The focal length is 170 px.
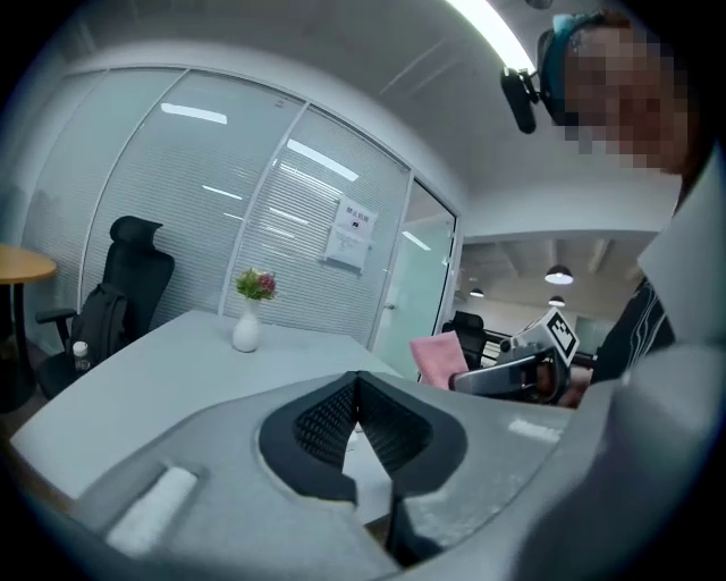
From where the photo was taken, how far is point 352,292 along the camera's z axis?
1334 mm

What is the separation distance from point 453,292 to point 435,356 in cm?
223.1

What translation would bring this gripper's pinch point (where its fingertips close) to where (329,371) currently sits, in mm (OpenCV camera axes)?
(-125, 274, 514)

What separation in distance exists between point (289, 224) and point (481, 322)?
80.93 inches

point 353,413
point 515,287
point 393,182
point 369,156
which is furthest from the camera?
point 515,287

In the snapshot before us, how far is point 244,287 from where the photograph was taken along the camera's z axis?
552mm

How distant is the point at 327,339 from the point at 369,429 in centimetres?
98.2

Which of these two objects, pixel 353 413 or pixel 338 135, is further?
pixel 338 135

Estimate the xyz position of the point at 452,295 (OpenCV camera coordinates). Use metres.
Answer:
(1.207, 0.104, 2.081)

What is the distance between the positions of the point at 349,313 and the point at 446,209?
1.918m

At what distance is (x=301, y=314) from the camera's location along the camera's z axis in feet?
3.718

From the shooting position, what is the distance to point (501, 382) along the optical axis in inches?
5.23

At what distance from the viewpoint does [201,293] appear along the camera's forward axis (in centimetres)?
82.0

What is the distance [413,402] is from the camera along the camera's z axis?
0.222ft

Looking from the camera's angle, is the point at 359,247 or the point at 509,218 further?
the point at 509,218

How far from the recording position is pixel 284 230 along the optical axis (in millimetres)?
1045

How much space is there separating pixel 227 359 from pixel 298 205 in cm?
100.8

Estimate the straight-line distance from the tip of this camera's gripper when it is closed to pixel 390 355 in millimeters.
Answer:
1875

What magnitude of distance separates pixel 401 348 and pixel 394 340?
19.1 centimetres

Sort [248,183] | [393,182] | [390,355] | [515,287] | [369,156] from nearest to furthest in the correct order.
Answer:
1. [248,183]
2. [369,156]
3. [393,182]
4. [390,355]
5. [515,287]

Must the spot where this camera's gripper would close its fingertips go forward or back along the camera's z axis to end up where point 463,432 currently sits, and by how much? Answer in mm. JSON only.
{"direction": "back", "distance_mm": 68}

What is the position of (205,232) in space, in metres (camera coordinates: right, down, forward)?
(-0.930, -0.337, 0.806)

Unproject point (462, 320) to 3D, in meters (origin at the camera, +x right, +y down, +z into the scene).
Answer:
(1.138, 0.366, 1.721)

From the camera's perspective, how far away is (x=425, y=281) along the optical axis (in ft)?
6.347

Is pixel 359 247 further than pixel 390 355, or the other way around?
pixel 390 355

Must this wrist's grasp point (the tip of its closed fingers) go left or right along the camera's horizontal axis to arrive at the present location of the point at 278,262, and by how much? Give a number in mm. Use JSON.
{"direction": "left", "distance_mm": 532}

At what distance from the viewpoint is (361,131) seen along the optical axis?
4.023ft
